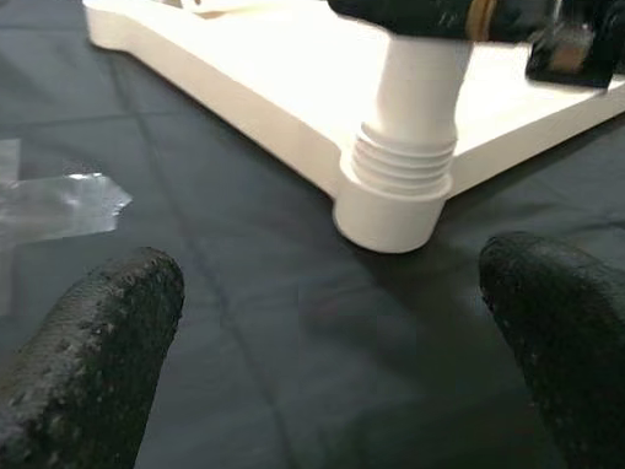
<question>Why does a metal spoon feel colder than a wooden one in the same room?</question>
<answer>Metal conducts heat away from your hand faster than wood does.</answer>
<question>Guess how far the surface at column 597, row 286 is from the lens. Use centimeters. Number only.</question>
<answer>7.4</answer>
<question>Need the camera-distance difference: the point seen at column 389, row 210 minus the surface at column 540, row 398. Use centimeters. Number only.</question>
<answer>15.1</answer>
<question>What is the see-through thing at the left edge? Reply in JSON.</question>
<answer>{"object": "clear plastic strip, like tape"}</answer>
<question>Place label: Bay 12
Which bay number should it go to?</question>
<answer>Bay 12</answer>
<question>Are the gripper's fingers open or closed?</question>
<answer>Open, apart</answer>
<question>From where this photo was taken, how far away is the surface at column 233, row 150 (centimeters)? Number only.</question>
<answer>31.2</answer>
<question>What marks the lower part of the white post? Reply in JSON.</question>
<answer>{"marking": "horizontal raised rings"}</answer>
